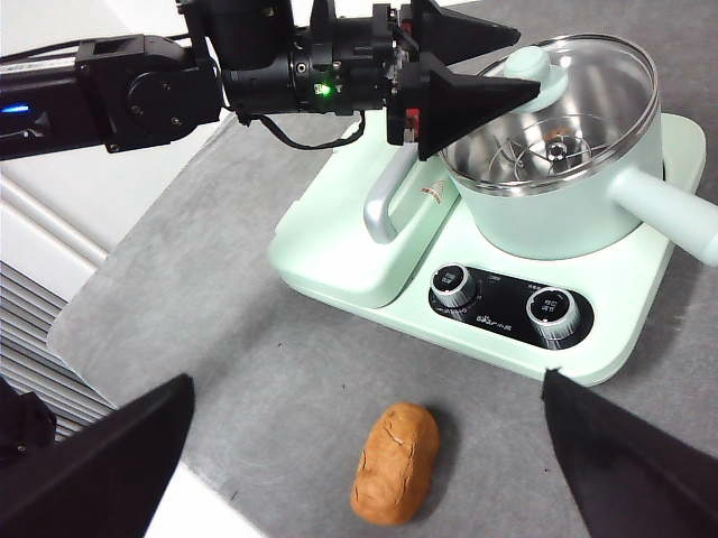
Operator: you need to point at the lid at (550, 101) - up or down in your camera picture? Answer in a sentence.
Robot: Move up in the image.
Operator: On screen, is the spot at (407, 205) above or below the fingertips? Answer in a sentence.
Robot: The spot at (407, 205) appears above the fingertips in the camera image.
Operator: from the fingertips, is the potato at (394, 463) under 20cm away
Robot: Nope.
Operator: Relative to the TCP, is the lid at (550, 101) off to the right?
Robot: Yep.
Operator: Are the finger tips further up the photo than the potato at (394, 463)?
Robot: Yep.
